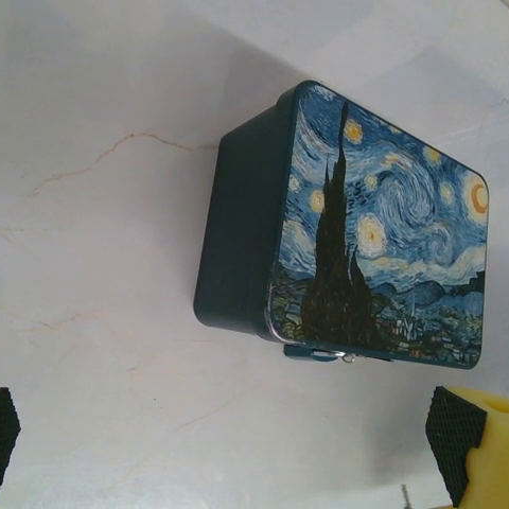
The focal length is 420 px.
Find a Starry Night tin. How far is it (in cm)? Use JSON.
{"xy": [344, 251], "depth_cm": 20.7}
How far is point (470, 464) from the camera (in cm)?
7.9
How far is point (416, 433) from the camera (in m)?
0.339
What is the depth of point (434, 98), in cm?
39.0
